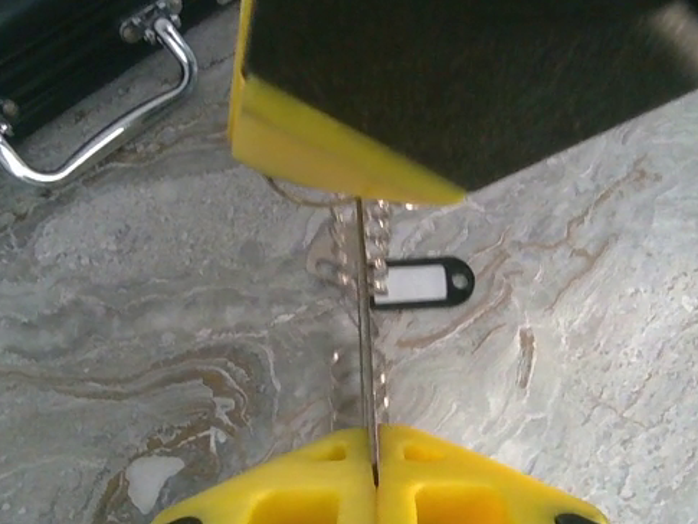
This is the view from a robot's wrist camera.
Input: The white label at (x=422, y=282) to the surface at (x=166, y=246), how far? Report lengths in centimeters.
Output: approximately 11.5 centimeters
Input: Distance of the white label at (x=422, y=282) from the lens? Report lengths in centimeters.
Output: approximately 23.5 centimeters
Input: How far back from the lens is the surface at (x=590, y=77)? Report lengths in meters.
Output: approximately 0.064 meters
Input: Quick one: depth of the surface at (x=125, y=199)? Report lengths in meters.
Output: approximately 0.269 meters
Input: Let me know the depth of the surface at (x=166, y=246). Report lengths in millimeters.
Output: approximately 255 millimeters
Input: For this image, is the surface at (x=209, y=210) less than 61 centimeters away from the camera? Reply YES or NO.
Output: YES
